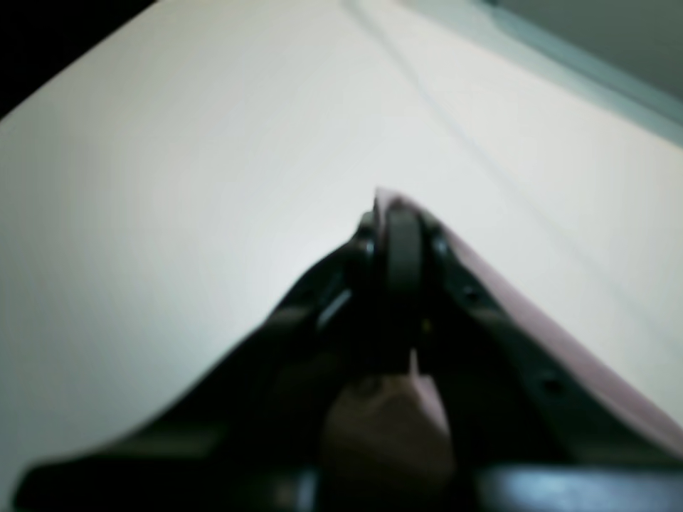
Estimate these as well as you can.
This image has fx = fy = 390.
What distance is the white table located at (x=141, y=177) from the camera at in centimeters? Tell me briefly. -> The white table located at (x=141, y=177) has a depth from the camera of 27.7 cm.
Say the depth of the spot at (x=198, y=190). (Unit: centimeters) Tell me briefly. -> The range from the camera to the spot at (x=198, y=190) is 27.9 cm.
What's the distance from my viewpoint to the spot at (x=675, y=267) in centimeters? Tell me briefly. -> The range from the camera to the spot at (x=675, y=267) is 33.3 cm.
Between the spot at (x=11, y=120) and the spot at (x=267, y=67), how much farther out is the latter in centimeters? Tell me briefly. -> Depth-wise, the spot at (x=267, y=67) exceeds the spot at (x=11, y=120) by 8.7 cm.
